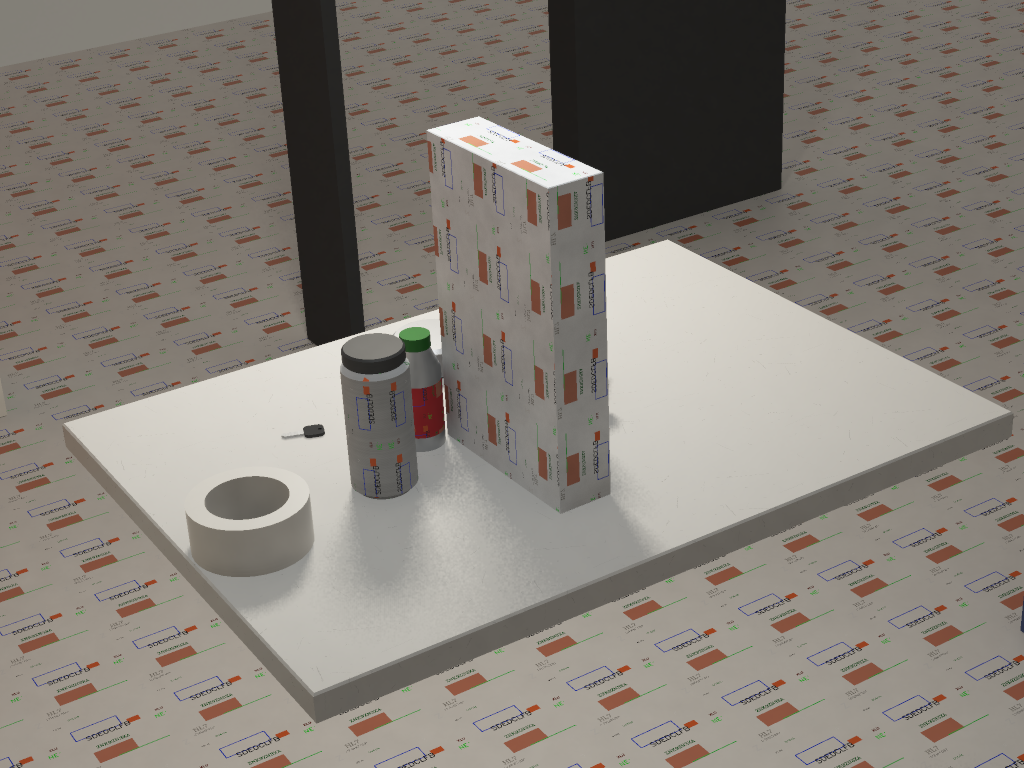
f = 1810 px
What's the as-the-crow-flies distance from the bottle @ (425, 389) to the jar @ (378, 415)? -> The actual distance between the bottle @ (425, 389) and the jar @ (378, 415) is close to 11cm.
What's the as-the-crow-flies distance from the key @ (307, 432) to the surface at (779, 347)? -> The actual distance between the key @ (307, 432) and the surface at (779, 347) is close to 52cm.
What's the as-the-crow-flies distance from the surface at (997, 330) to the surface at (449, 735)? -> The actual distance between the surface at (997, 330) and the surface at (449, 735) is close to 174cm.
